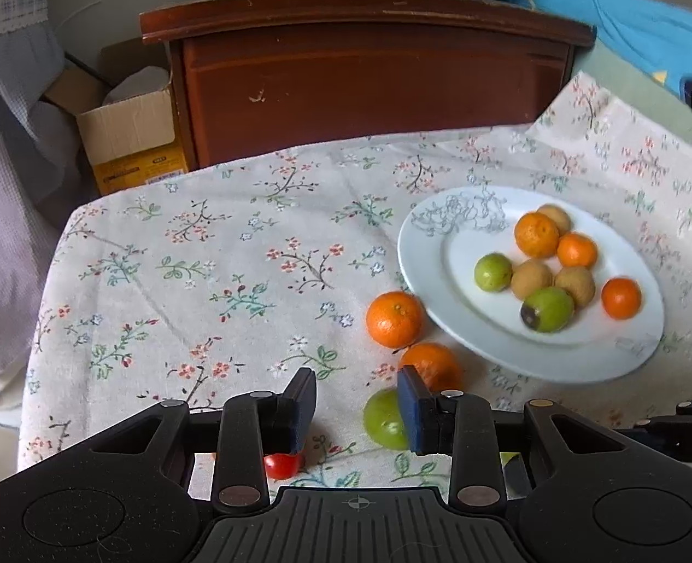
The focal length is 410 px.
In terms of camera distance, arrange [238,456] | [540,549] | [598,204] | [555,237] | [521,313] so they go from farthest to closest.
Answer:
[598,204] > [555,237] > [521,313] > [238,456] > [540,549]

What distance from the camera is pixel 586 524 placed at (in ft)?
0.149

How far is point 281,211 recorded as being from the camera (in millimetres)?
323

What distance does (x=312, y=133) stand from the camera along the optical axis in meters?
0.381

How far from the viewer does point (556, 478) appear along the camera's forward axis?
0.059 metres

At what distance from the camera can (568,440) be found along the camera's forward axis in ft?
0.264

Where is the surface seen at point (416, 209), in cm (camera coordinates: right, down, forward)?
(5.4, -5.5, 30.4)

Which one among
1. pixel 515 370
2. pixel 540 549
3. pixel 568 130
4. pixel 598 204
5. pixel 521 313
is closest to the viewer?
pixel 540 549

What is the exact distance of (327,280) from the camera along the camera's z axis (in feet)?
0.882

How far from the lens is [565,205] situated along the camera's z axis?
1.058 ft

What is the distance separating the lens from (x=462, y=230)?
304 millimetres

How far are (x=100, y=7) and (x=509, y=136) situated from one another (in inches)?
27.70

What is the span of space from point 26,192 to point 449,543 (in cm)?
52.2

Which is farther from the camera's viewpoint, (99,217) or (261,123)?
(261,123)

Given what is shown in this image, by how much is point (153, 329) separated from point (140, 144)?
1.020 feet

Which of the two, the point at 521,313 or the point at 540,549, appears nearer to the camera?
the point at 540,549

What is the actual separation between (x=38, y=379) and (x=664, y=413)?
386mm

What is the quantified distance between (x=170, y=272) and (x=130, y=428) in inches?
8.17

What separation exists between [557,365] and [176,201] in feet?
1.056

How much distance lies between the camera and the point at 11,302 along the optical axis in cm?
38.7

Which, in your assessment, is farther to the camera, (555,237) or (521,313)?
(555,237)

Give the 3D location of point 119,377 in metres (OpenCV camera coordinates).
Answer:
(-0.132, 0.056, 0.206)

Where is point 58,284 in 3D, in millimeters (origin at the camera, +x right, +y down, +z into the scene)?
(-221, 3, 257)
